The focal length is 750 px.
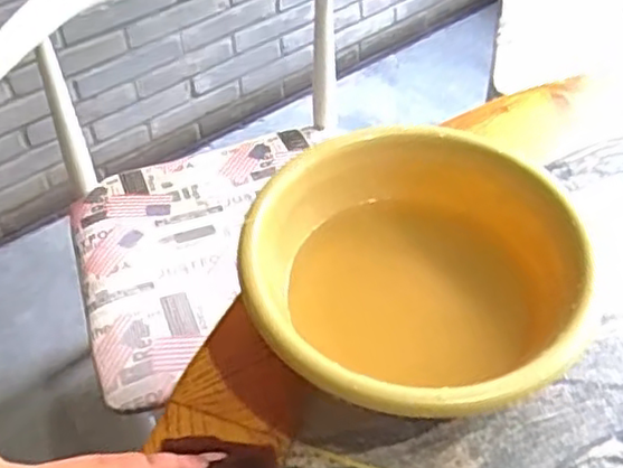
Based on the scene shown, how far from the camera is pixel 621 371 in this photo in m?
0.568

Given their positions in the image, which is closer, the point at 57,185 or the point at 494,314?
the point at 494,314

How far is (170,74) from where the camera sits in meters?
1.675

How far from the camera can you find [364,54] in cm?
205.0

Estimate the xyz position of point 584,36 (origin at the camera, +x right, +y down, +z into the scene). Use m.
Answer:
(0.551, -0.398, 1.506)

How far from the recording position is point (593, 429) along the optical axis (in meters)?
0.537

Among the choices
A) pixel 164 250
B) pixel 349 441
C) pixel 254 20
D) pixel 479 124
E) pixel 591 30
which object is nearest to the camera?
pixel 349 441

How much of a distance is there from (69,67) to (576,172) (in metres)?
1.112

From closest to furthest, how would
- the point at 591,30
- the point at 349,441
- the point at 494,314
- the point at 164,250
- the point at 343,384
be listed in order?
1. the point at 343,384
2. the point at 349,441
3. the point at 494,314
4. the point at 164,250
5. the point at 591,30

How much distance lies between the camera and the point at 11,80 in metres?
1.389

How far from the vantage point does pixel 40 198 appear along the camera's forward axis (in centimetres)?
161.8

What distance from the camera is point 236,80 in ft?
5.983

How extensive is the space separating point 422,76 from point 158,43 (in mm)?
804

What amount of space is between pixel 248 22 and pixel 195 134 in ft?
0.969

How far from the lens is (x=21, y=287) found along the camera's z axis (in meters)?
1.565

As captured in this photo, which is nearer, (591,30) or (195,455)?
(195,455)

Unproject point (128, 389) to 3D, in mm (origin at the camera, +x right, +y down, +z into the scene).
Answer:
(-227, 192, 927)

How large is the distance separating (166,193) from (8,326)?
0.562 meters

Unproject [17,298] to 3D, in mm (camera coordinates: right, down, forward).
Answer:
(-601, 132, 1537)

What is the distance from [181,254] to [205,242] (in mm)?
39

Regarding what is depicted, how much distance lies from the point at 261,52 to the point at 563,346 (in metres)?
1.469

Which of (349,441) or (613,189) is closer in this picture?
(349,441)

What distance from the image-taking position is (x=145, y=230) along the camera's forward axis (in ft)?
3.604
